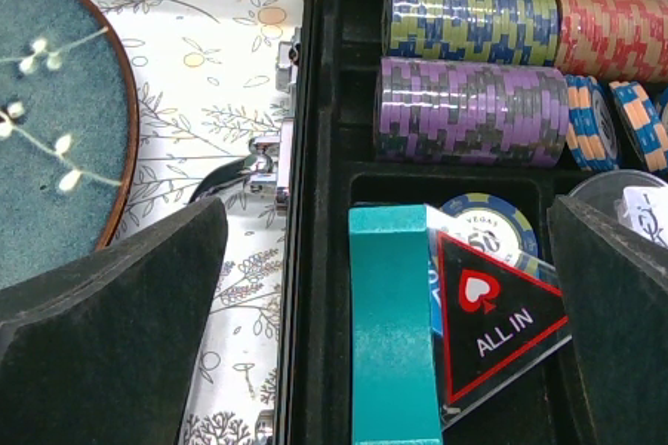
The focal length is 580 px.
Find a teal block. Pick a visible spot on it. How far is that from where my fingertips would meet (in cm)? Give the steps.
Where the fingertips would meet: at (386, 212), depth ≈ 14.9 cm
Teal block: at (396, 419), depth ≈ 15.9 cm
Ahead = object depth − fingertip depth = 15.9 − 14.9 = 1.0 cm
Right of the fingertips ≈ 0.3 cm
Down from the fingertips ≈ 5.8 cm
Total distance = √(ahead² + right² + down²) = √(1.0² + 0.3² + 5.8²) = 5.9 cm
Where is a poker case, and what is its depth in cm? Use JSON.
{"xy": [530, 435], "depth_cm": 18.1}
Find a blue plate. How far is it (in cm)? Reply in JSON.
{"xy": [27, 101], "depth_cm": 21.4}
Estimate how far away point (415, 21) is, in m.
0.221
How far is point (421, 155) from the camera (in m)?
0.204
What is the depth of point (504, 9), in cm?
22.7
